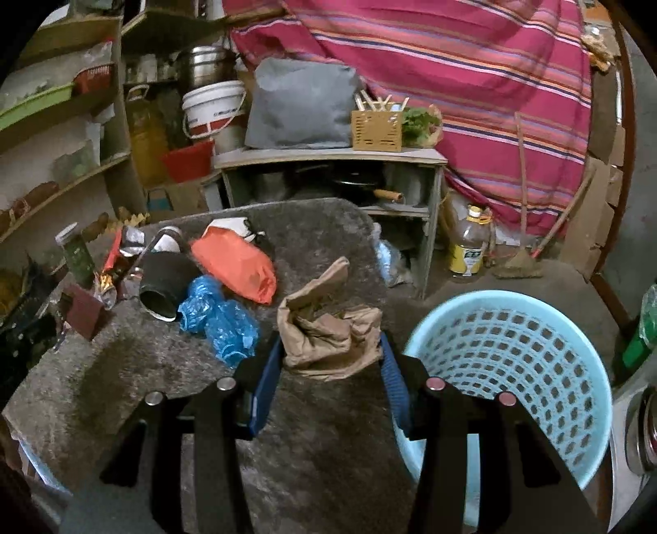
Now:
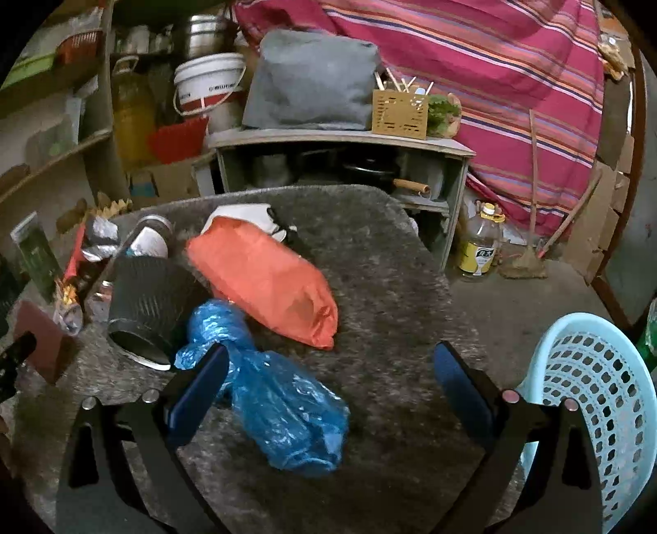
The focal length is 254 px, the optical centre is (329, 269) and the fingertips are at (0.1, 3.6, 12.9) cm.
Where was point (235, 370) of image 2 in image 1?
[209, 309]
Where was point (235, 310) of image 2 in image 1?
[215, 280]
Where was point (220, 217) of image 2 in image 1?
[213, 226]
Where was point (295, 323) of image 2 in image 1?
[250, 289]
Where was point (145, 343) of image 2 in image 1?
[162, 297]
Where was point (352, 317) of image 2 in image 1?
[289, 288]
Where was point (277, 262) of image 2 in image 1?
[244, 254]
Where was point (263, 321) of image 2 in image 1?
[233, 289]
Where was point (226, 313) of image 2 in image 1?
[209, 280]
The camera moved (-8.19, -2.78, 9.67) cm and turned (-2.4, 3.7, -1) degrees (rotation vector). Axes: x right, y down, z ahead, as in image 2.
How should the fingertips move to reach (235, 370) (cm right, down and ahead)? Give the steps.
Match in image 1: (209, 309)
Lens distortion: too large to triangulate
Estimated depth ≈ 12.3 cm
Right of the camera ≈ -5.1 cm
Down from the camera ≈ 5.5 cm
From the fingertips = (right, down, depth) - fingertips = (-5.1, 5.5, 12.3) - (0.1, 3.6, 12.9) = (-5.2, 1.9, -0.6) cm
If I closed now, would that point be between the fingertips? no
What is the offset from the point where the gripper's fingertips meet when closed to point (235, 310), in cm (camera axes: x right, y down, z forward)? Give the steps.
Match in image 1: (215, 280)
Lens distortion: small
Corrected for the turn = (215, 280) rotated by (2.4, -3.7, 1) degrees = (195, 267)
Parallax in y = 267 - 310 = -43 px
Pixels from centre = 267 - 269 = -2 px
Depth = (focal length * move down - pixels from centre * move ahead) / parallax = (254 * (-2.78) - (-2) * 9.67) / (-43) = (-706.12 - (-19.34)) / (-43) = -686.78 / (-43) = 16.0 cm
Right of the camera ≈ -6.3 cm
Down from the camera ≈ 2.8 cm
From the fingertips = (right, down, depth) - fingertips = (-6.3, 2.8, 16.0) - (0.1, 3.6, 12.9) = (-6.4, -0.8, 3.1) cm
If I closed now, would that point be between the fingertips? no
